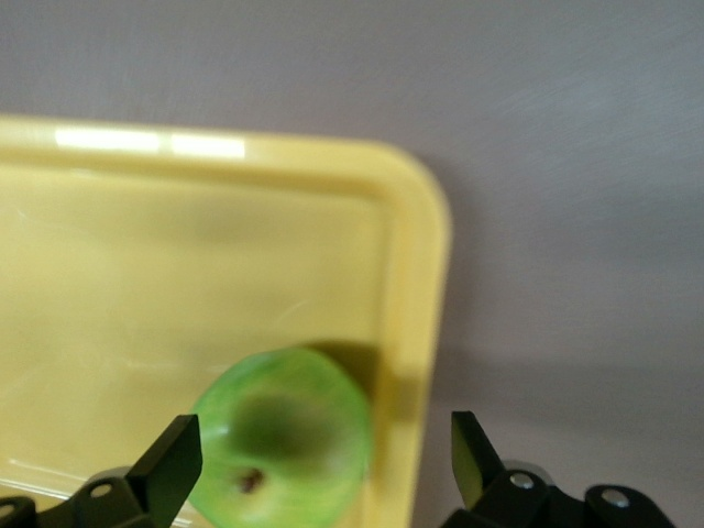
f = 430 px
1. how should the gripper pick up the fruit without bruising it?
grip it gently around its sides
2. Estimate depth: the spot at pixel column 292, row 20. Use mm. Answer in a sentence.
The spot at pixel column 292, row 20 has a depth from the camera of 188 millimetres.
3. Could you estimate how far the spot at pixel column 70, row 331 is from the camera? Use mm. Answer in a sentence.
From where the picture was taken, the spot at pixel column 70, row 331 is about 242 millimetres away.
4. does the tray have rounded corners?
yes, it does
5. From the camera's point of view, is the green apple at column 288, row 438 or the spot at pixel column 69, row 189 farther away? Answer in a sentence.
Ranking the spot at pixel column 69, row 189 and the green apple at column 288, row 438 by depth, the farther comes out as the spot at pixel column 69, row 189.
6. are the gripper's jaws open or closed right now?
the jaws are open with a wide gap between them.
